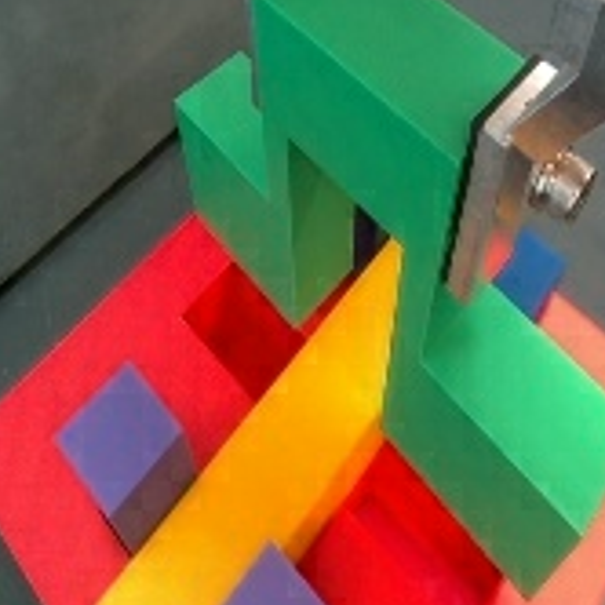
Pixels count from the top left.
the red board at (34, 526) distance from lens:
23.3 centimetres
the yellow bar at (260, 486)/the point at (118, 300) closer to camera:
the yellow bar at (260, 486)
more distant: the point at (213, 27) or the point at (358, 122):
the point at (213, 27)
